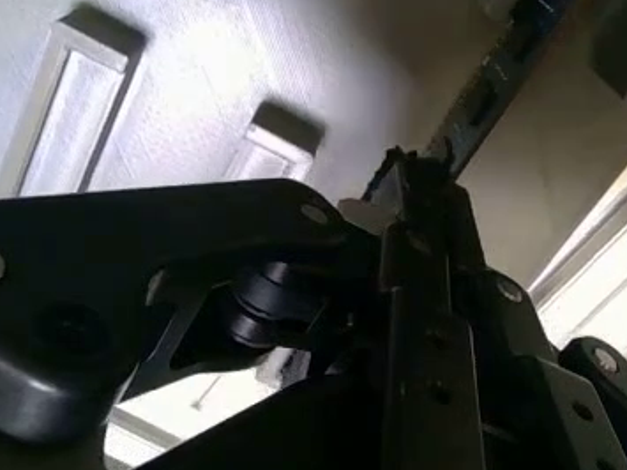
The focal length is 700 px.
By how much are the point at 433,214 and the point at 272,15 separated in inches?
2.60

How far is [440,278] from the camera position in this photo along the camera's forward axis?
0.108 m

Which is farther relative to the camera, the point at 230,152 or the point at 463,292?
the point at 230,152

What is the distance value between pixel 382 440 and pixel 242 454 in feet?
0.049

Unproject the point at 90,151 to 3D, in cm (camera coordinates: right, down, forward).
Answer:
(-5.5, -2.1, 18.0)

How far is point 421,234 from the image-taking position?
0.120 m

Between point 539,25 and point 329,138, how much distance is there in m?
0.059

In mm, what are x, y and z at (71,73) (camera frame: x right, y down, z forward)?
(-56, -38, 169)

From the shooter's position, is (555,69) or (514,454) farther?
(555,69)

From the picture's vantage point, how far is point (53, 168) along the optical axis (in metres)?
0.183

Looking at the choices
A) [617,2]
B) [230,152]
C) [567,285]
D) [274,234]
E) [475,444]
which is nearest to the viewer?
[475,444]

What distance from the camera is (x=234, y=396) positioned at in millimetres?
231

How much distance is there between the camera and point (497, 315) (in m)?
0.109

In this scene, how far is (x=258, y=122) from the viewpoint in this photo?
0.557 ft

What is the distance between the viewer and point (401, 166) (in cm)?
14.7

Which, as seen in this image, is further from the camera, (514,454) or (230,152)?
(230,152)

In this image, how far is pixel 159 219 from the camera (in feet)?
0.306

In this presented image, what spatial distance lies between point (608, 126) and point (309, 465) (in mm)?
130

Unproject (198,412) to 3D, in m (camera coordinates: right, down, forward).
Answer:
(-0.037, 0.058, 0.236)

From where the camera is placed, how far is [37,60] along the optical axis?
17.4cm

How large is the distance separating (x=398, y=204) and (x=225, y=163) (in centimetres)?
6.0

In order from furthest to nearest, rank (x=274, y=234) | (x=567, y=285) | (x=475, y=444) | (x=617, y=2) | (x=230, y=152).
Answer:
1. (x=567, y=285)
2. (x=230, y=152)
3. (x=617, y=2)
4. (x=274, y=234)
5. (x=475, y=444)

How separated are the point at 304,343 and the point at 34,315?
0.149ft
